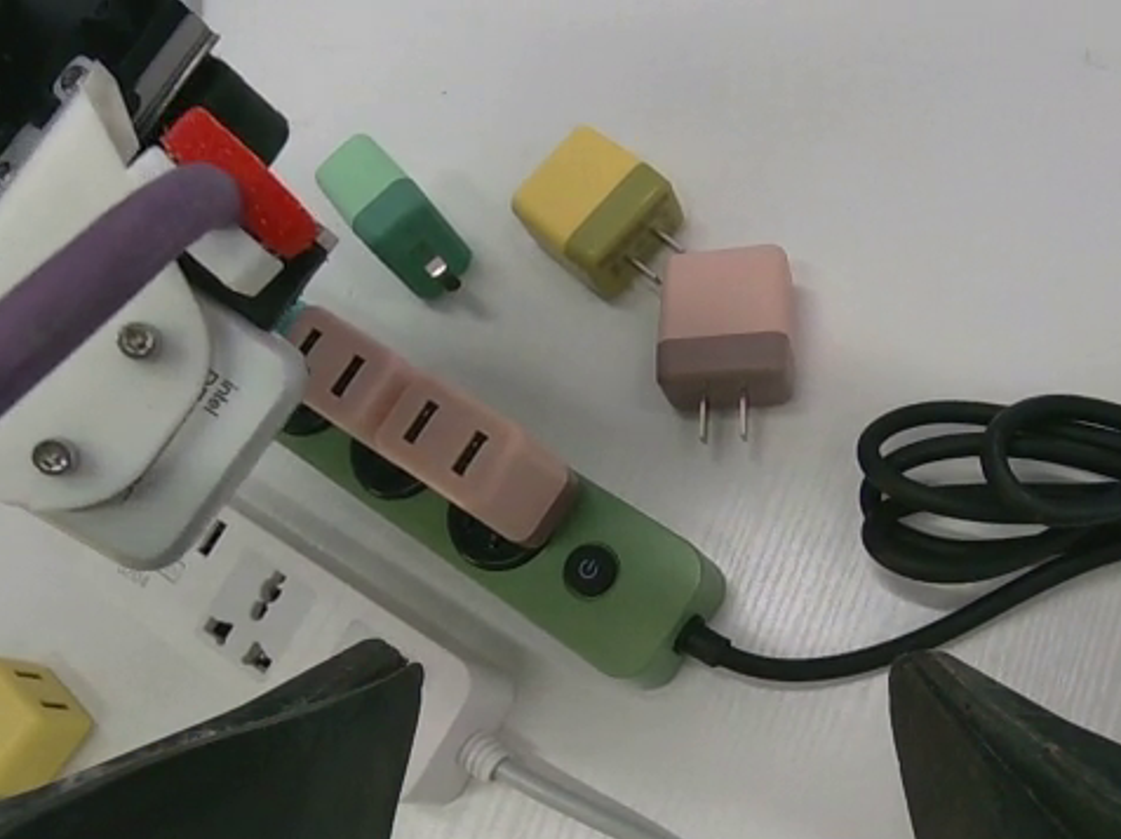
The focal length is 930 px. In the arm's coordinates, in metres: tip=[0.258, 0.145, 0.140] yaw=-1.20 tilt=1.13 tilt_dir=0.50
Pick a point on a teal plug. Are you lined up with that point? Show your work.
Teal plug: at (360, 179)
Spot straight below the gripper: (773, 716)
Gap right in the picture ≈ -0.131 m
Gap up in the picture ≈ 0.179 m
Picture right, in the arm's axes = (cos(yaw), sin(yaw)) = (cos(-1.20), sin(-1.20)) = (0.362, -0.932)
Picture up, in the arm's axes = (-sin(yaw), cos(yaw)) = (0.932, 0.362)
Move = gap right × picture right + gap up × picture up = -0.131 × (0.362, -0.932) + 0.179 × (0.932, 0.362) = (0.119, 0.187) m
New position = tip + move = (0.258, 0.145) + (0.119, 0.187) = (0.377, 0.332) m
Distance to move = √(0.119² + 0.187²) = 0.222 m
Lined up (within 0.02 m)? 0.222 ≥ 0.02, so no
